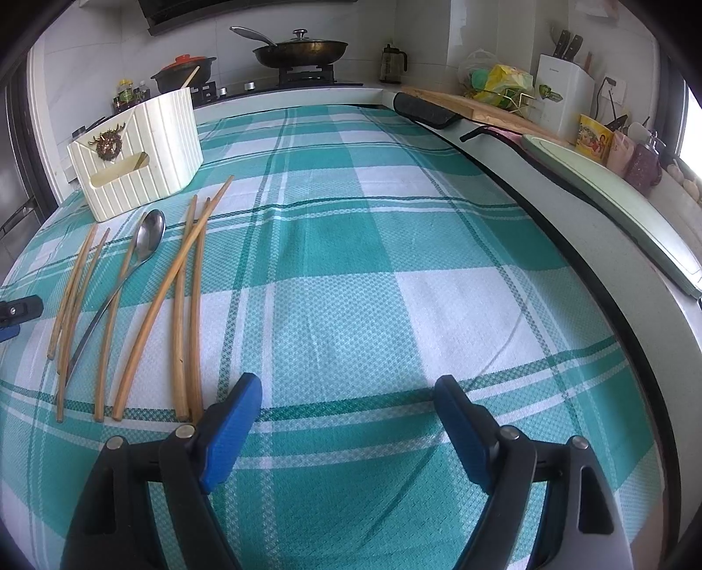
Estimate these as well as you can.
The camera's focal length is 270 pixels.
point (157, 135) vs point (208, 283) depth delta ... 3 cm
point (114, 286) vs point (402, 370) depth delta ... 4 cm
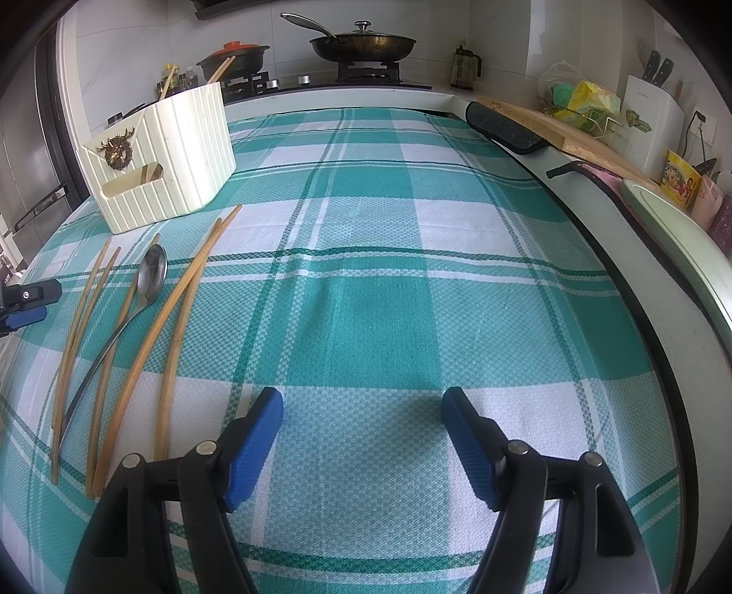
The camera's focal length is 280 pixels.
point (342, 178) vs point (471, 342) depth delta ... 12 cm
